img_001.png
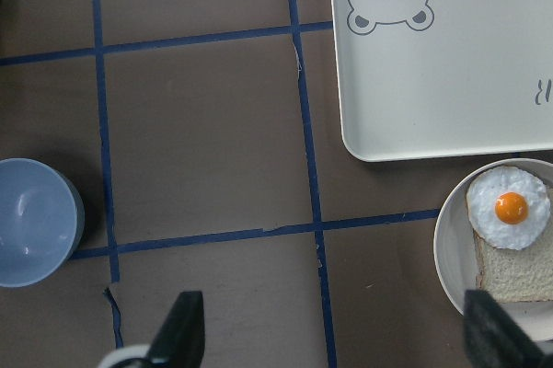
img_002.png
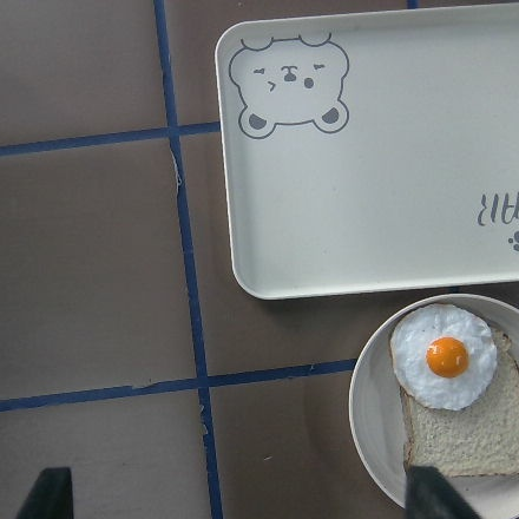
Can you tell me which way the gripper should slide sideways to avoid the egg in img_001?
left
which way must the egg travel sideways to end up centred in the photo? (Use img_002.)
left
